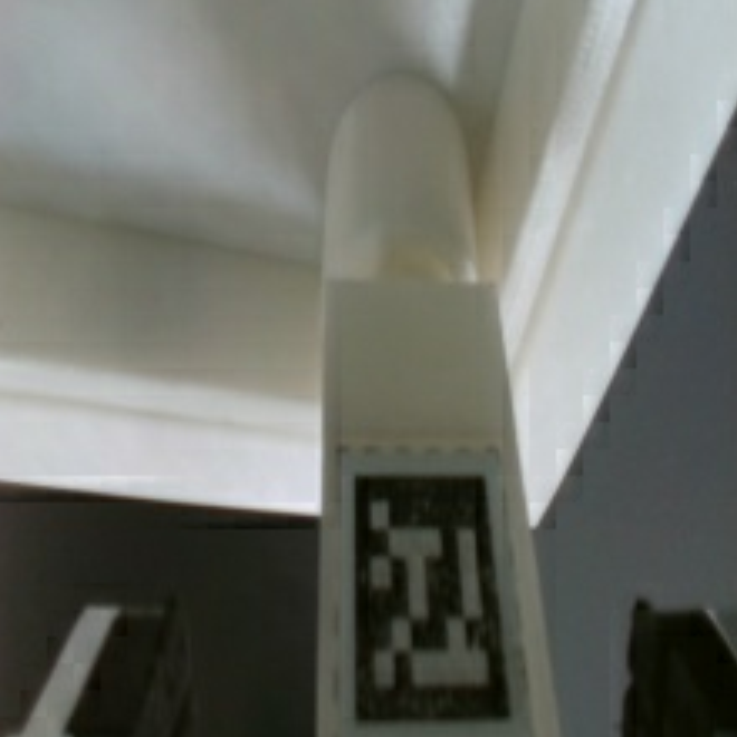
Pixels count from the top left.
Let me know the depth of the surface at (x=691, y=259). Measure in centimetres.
13.9 cm
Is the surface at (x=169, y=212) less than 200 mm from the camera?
yes
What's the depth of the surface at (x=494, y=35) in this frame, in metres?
0.107 m
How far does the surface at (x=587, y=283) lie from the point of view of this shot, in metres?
0.103 m
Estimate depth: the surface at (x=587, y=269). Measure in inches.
4.0 in
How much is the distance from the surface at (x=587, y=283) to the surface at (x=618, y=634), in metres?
0.176 m
